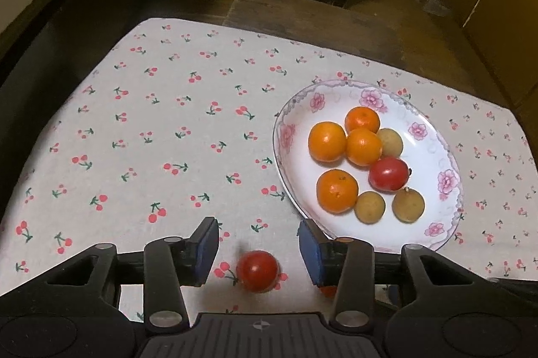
Which one is deeper in the image, the small round red tomato at pixel (256, 270) or the counter at pixel (160, 138)? Answer in a sentence.
Measured from the camera, the farther of the counter at pixel (160, 138) and the small round red tomato at pixel (256, 270) is the counter.
Would the small round red tomato at pixel (256, 270) go between two walls 0.6 inches apart? Answer yes or no.
No.
Estimate, in the real 3D scene, the distance from the counter at pixel (160, 138) to the small round red tomato at pixel (256, 270). Roughly is fine. Answer in a sentence.
The distance from the counter at pixel (160, 138) to the small round red tomato at pixel (256, 270) is 6 inches.
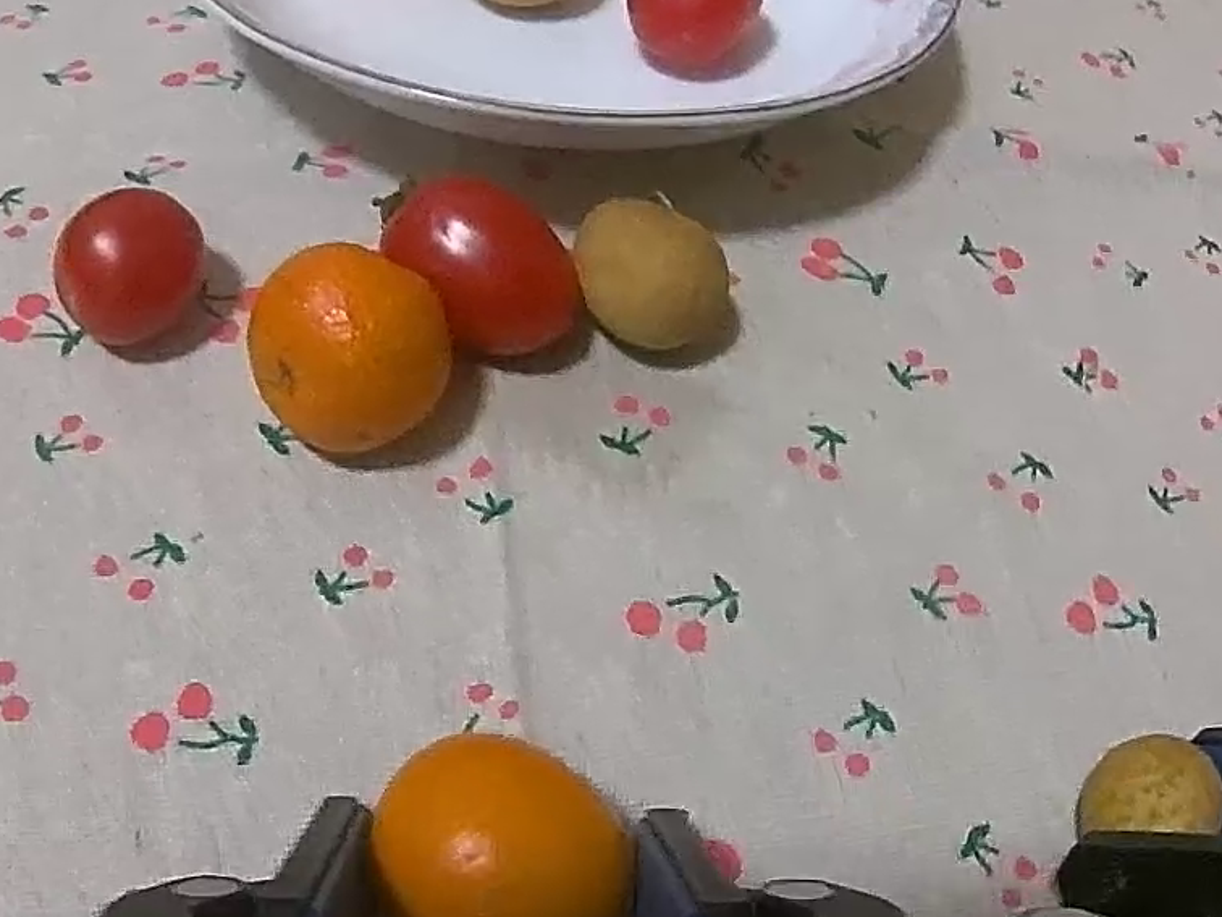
Would the longan at pixel (648, 274) go between two walls 0.5 inches apart? Answer yes or no.
No.
Estimate, in the real 3D scene, the distance from the cherry-print cloth at pixel (838, 519) to the longan at pixel (648, 274). Roughly is fine. Answer in a sentence.
The distance from the cherry-print cloth at pixel (838, 519) to the longan at pixel (648, 274) is 2 inches.
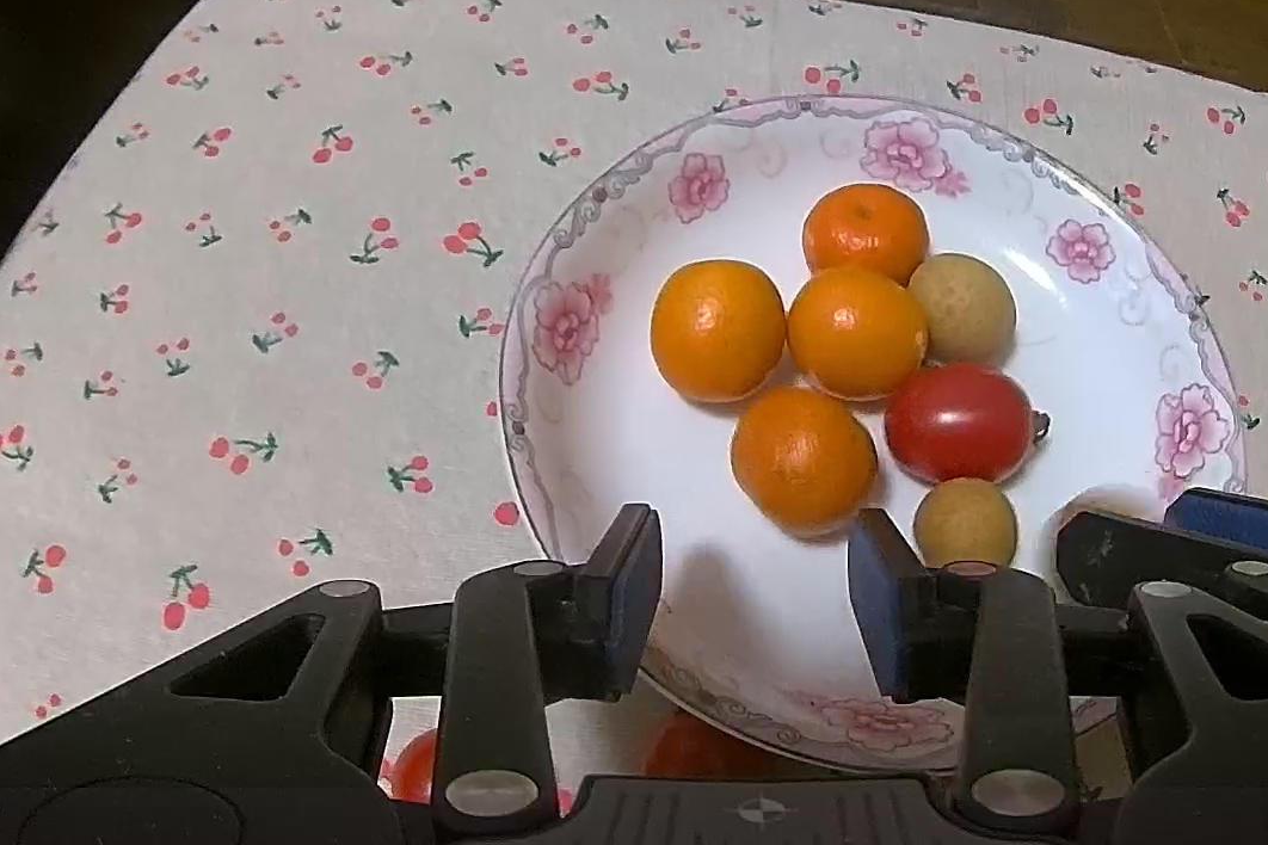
Estimate, in the real 3D scene, the distance from the white floral plate at pixel (1146, 283) to the orange at pixel (802, 458). Roughly is fine. Answer in a sentence.
The distance from the white floral plate at pixel (1146, 283) to the orange at pixel (802, 458) is 5 inches.
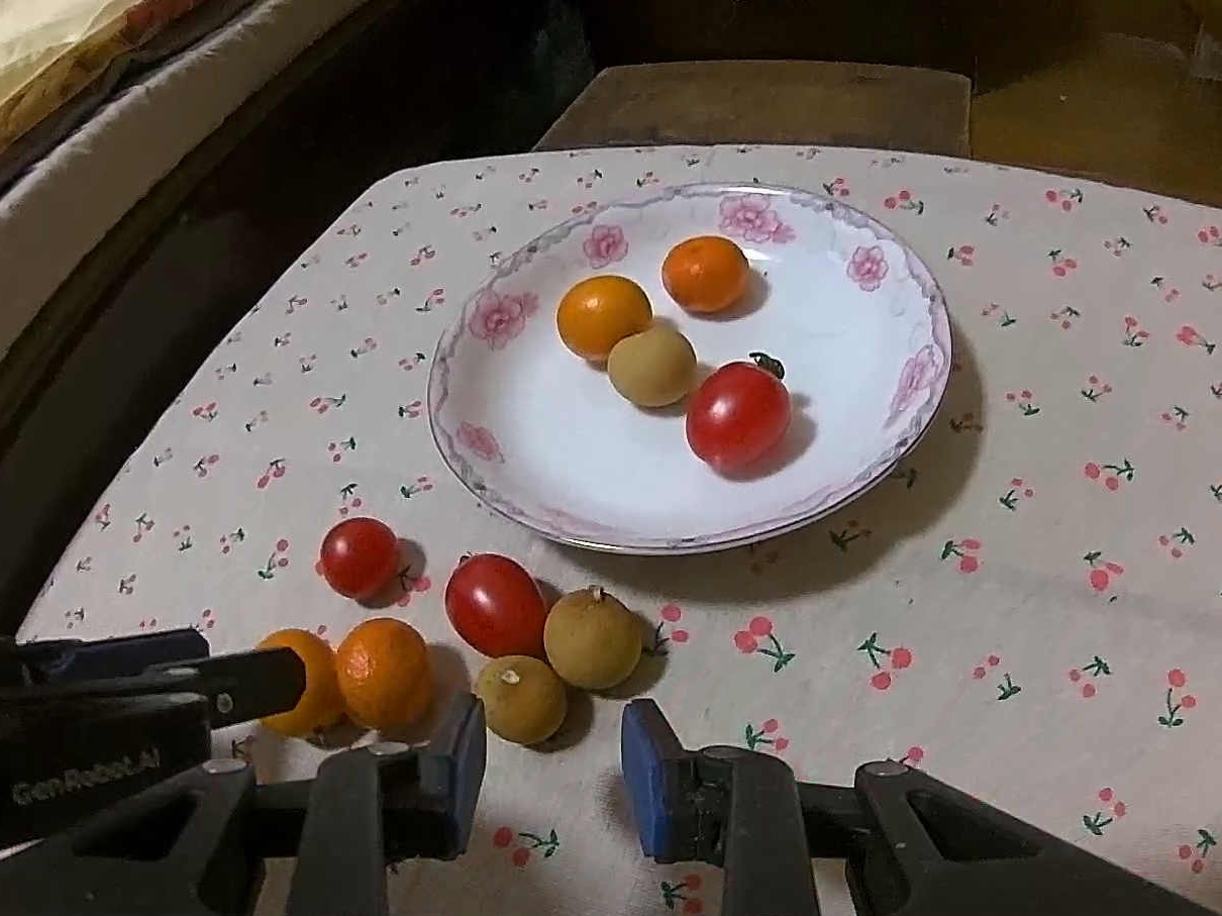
Estimate, in the real 3D scene, the distance from the red tomato at pixel (737, 416) to the counter at pixel (1048, 646). Roughly is fine. Answer in a sentence.
The distance from the red tomato at pixel (737, 416) to the counter at pixel (1048, 646) is 5 inches.
